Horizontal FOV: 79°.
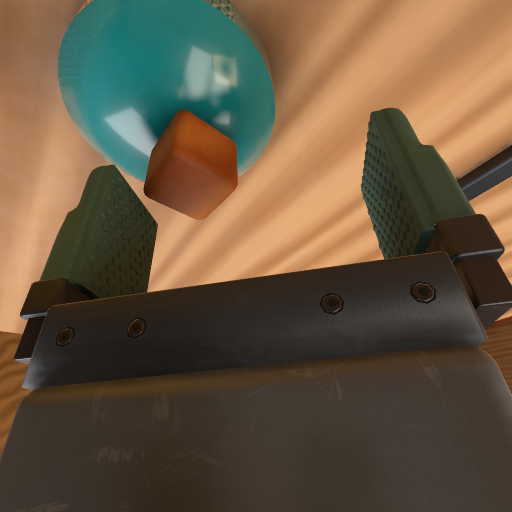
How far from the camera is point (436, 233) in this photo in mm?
76

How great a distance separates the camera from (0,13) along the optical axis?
129mm

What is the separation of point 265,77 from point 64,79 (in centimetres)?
8.6

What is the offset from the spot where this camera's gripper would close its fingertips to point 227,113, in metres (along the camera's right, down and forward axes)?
(-0.008, -0.029, 0.005)

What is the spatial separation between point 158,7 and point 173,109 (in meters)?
0.033

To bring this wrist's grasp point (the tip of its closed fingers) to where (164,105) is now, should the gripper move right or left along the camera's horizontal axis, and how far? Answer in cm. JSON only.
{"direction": "left", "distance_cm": 3.3}

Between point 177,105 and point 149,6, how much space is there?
0.108 ft

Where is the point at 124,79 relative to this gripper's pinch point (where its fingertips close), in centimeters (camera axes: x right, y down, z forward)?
(-4.7, -3.5, -0.9)

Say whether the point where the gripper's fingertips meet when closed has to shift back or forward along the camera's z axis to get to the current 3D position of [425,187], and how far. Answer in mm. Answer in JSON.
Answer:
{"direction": "back", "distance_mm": 45}

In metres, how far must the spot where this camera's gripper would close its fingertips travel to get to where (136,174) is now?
0.064

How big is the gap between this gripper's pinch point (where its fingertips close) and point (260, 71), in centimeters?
4.8

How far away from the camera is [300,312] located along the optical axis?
0.209 ft

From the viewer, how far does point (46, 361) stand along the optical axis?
0.069 meters

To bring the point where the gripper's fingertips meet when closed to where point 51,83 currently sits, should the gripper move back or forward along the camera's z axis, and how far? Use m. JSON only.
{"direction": "forward", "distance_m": 0.026}

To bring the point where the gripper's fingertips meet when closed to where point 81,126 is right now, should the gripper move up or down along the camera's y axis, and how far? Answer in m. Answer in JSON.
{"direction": "up", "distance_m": 0.029}

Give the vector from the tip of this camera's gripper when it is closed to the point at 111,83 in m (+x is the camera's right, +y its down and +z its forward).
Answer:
(-0.052, -0.035, -0.007)

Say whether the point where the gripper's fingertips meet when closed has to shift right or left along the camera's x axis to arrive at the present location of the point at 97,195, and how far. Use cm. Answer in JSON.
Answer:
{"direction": "left", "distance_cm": 5.2}

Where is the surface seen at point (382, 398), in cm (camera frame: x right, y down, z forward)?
(2.1, 2.4, 5.2)

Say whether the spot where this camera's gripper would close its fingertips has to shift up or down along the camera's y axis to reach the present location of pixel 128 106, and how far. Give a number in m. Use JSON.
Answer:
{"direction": "up", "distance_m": 0.028}

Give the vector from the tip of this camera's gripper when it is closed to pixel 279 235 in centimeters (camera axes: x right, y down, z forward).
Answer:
(2.4, 1.5, 14.0)
